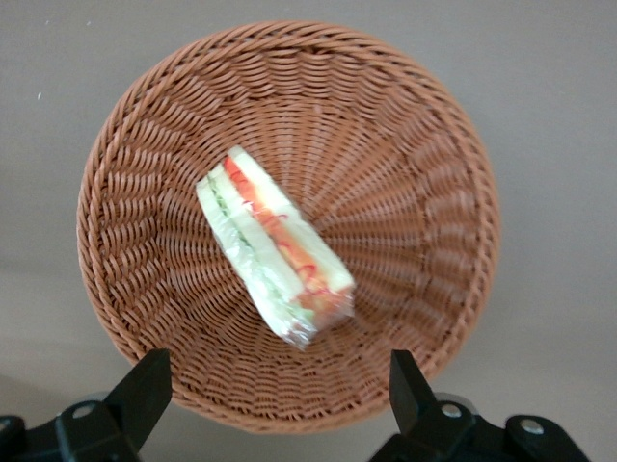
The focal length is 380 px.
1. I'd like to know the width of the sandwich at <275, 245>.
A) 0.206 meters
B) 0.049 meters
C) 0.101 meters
B)
